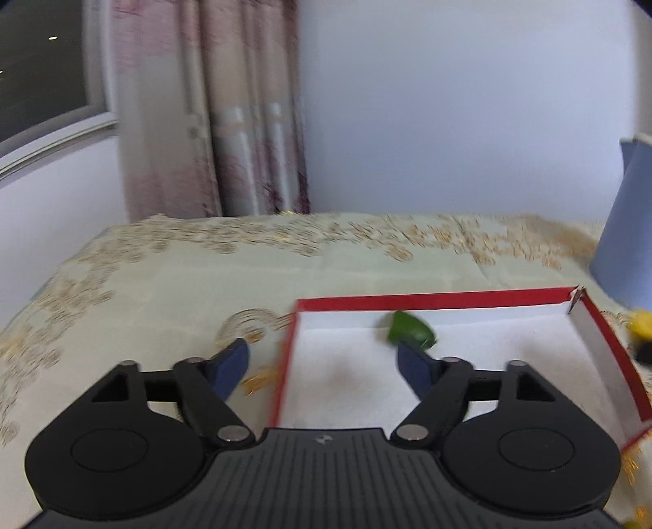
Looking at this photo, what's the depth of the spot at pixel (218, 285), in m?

It's roughly 0.356 m from the lens.

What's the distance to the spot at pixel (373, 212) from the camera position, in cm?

Close to 117.1 cm.

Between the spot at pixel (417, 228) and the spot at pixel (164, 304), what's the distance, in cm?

approx 36.9 cm

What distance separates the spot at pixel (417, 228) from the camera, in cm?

Around 44.8 cm.

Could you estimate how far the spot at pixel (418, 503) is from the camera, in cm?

The spot at pixel (418, 503) sits about 4.1 cm away.

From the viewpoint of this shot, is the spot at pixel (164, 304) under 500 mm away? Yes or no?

Yes

